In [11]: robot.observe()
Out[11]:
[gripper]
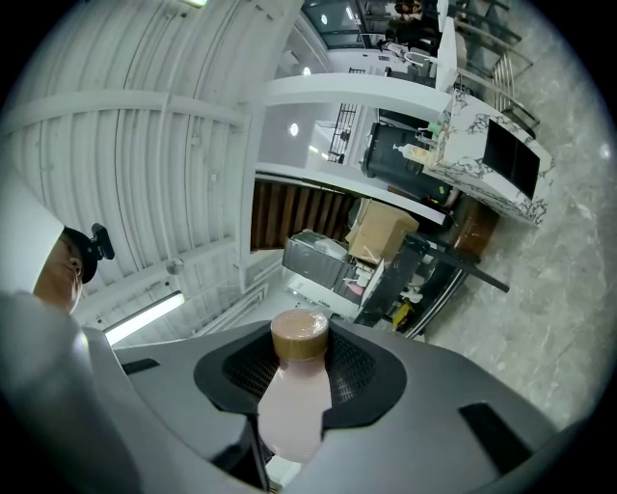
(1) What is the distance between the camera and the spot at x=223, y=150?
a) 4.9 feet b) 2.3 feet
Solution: a
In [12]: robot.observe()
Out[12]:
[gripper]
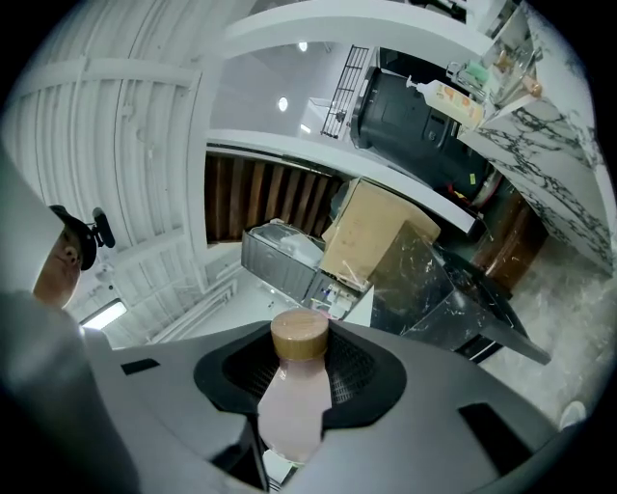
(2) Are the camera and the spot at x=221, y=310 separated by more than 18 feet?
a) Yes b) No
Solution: b
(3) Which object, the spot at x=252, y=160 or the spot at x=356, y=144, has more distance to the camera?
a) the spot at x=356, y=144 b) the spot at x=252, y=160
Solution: b
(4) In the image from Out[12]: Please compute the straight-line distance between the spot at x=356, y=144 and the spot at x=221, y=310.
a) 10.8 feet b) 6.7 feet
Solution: a
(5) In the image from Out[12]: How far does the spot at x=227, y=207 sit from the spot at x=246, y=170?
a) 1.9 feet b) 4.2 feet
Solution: a
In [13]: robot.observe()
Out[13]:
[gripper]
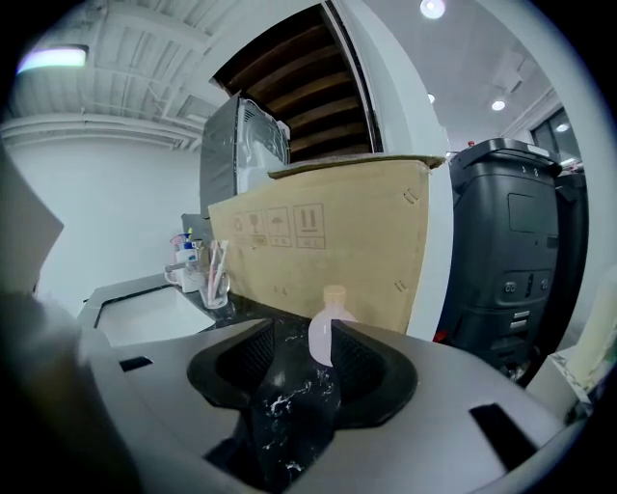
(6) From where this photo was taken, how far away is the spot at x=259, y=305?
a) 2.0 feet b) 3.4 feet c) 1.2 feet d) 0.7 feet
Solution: c
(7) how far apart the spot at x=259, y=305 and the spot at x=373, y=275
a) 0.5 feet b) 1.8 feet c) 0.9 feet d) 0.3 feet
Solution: c
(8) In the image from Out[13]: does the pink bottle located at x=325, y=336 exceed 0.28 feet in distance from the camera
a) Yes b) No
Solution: a
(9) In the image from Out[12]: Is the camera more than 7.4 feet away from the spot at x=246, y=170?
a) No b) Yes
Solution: a
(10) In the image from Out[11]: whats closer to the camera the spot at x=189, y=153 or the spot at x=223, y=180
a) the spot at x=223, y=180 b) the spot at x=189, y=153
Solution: b
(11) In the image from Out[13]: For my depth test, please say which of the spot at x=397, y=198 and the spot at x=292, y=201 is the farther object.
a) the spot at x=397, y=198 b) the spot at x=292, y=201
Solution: b
